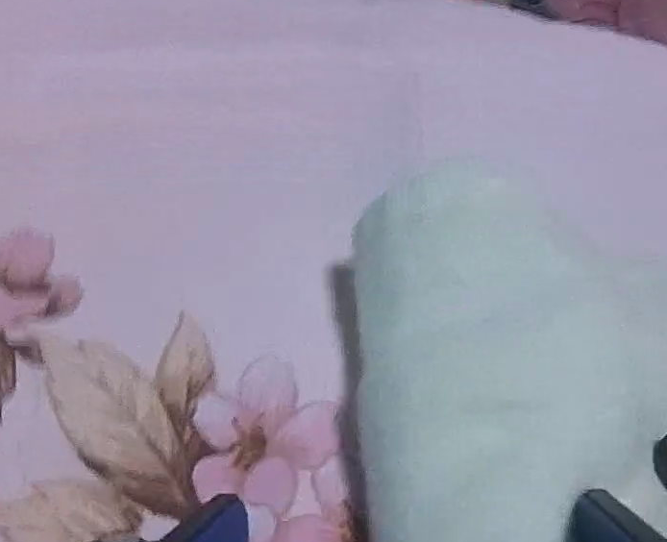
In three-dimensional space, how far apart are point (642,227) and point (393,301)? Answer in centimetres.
15.1
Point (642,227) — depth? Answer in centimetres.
28.2
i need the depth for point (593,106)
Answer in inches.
13.7
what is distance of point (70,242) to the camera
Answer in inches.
8.1
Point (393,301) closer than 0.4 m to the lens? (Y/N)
Y
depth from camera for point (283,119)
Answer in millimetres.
275
